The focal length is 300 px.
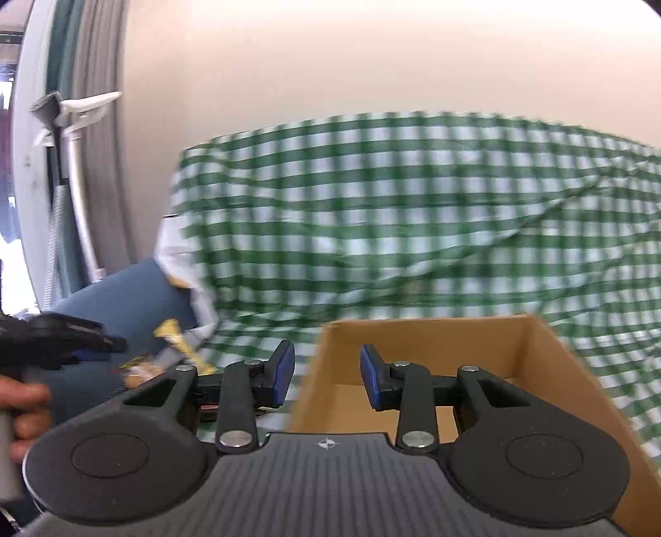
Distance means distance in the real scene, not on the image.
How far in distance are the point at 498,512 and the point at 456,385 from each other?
0.055 metres

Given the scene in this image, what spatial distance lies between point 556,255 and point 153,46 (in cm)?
133.8

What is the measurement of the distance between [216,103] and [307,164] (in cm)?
41.7

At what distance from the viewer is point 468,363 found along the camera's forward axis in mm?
354

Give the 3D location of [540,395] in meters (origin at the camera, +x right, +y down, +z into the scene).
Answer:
(0.267, 0.148, 0.295)

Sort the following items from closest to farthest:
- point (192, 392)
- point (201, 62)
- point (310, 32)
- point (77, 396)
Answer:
point (192, 392), point (77, 396), point (310, 32), point (201, 62)

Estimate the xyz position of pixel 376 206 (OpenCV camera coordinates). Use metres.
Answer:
(0.097, -0.135, 0.579)

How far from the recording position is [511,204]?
509mm

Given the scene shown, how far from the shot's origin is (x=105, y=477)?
0.119 ft

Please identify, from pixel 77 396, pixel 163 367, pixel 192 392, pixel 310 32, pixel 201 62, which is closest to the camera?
pixel 192 392

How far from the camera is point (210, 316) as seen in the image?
0.534 meters

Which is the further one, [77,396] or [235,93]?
[235,93]

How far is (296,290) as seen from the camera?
621mm

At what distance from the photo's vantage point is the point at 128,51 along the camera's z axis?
0.751 metres

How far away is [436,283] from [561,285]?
0.885 feet

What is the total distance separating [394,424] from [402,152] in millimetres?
479

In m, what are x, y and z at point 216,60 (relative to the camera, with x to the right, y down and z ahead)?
(-0.324, -0.641, 0.712)

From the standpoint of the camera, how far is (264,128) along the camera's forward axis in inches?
24.90

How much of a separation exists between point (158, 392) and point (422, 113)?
0.649 m

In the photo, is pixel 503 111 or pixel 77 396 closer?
pixel 77 396

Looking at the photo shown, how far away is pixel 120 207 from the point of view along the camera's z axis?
88.5 cm

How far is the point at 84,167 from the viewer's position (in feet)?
2.313
